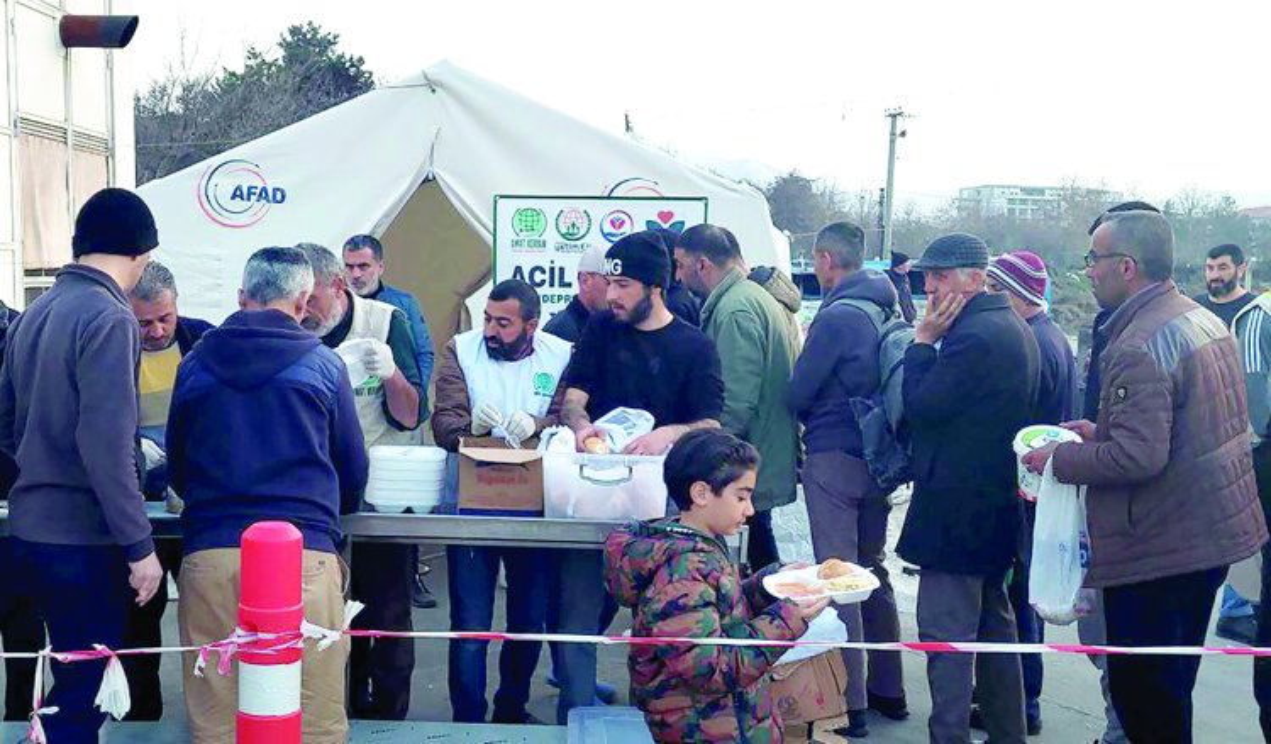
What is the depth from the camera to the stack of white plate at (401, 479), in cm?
393.4
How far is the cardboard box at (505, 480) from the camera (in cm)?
395.5
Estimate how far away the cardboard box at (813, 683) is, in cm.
399.8
